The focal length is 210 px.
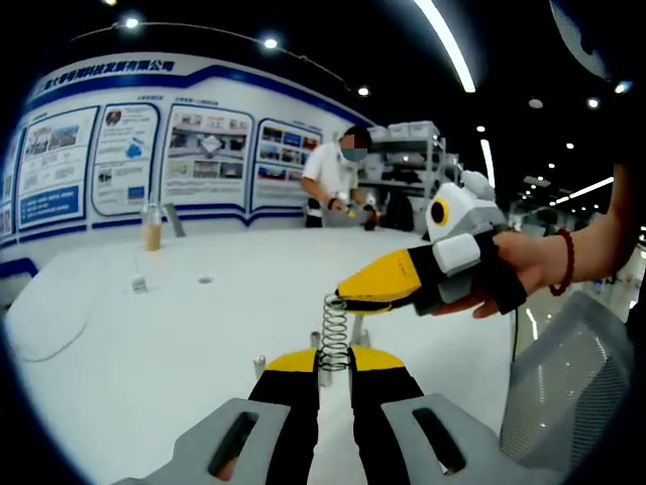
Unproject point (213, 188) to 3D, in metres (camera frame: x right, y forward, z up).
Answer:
(-1.174, 1.910, 0.607)

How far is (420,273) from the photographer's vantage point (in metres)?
0.122

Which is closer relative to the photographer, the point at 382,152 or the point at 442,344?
the point at 442,344

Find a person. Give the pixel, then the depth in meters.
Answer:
[338, 178], 1.595 meters

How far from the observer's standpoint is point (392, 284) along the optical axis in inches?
4.78

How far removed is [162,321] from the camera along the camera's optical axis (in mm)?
264

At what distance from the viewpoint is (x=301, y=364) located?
0.085 m

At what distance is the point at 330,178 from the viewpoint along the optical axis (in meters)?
1.581

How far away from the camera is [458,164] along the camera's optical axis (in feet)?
9.921

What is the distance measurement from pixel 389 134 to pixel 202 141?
2212 mm

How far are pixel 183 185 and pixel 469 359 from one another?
2.296 meters

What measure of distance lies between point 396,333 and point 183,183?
2.161 meters

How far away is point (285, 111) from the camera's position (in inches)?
86.73

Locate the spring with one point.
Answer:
(332, 328)

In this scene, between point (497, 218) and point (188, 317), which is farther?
point (188, 317)

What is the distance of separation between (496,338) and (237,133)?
2.491m

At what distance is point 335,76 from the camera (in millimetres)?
2329

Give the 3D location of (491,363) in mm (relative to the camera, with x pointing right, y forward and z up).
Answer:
(253, 224, -179)

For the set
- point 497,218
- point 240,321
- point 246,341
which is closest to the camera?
point 497,218
